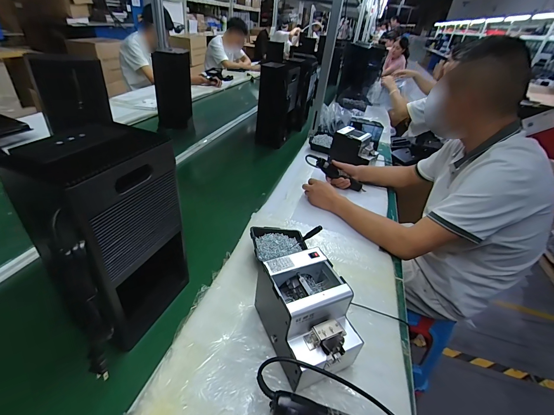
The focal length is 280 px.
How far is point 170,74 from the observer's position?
1395 millimetres

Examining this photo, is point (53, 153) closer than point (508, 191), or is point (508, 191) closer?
point (53, 153)

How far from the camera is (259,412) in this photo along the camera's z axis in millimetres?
441

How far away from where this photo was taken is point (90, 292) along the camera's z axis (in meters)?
0.36

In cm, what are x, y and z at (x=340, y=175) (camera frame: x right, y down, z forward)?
(23.7, -11.7, 104.1)

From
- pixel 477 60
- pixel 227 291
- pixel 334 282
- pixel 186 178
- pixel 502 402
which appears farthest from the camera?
pixel 186 178

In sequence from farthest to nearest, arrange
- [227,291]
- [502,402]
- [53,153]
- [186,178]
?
1. [186,178]
2. [502,402]
3. [227,291]
4. [53,153]

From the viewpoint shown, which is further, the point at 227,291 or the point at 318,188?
the point at 318,188

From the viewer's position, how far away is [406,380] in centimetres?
50.8

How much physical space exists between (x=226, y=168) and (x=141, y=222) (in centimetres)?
118.5

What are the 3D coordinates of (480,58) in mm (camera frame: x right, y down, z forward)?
(501, -368, 692)

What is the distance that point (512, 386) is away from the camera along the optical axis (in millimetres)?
1263

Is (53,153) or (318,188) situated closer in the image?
(53,153)

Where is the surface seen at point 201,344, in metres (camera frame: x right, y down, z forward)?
(-0.138, 0.251, 0.514)

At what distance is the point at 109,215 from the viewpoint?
0.39 m

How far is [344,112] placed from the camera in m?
1.48

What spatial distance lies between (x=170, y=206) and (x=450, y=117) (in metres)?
0.87

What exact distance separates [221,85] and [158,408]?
92.16 inches

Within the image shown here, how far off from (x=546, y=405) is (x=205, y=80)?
2826mm

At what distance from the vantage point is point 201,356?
49.8 cm

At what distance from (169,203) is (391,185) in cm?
91.8

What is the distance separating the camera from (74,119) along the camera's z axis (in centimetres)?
97.4

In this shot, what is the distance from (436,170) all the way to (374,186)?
8.95 inches
